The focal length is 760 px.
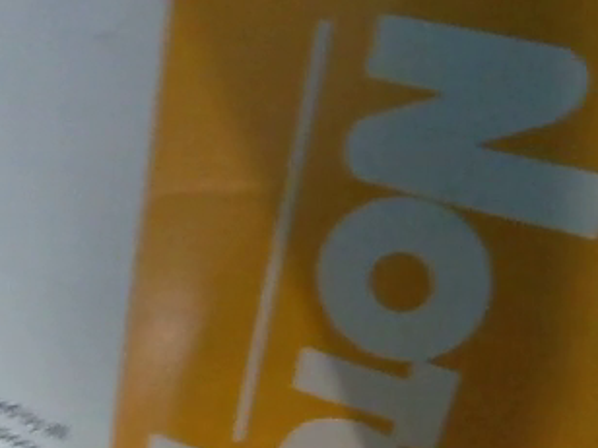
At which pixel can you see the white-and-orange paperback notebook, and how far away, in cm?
[400, 198], 8.0 cm

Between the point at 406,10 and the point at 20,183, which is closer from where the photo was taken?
the point at 406,10

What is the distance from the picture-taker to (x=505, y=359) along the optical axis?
81 millimetres

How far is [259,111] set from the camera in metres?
0.082

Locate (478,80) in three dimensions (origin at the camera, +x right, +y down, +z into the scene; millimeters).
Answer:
(17, -14, 75)

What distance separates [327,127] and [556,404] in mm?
38

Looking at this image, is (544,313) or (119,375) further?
(119,375)

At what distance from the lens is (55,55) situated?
90 mm

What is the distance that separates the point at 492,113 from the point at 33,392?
0.236ft

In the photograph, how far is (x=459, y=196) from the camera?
7.8cm

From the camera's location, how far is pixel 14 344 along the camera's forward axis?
0.339 feet

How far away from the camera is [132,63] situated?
8.6 centimetres

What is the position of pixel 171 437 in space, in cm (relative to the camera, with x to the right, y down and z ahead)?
(-1.7, 2.8, 9.8)

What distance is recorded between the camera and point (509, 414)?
82 millimetres

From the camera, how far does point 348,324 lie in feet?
0.281

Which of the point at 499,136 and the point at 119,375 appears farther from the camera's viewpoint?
the point at 119,375

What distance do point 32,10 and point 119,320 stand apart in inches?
1.54

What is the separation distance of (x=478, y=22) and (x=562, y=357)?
0.034m
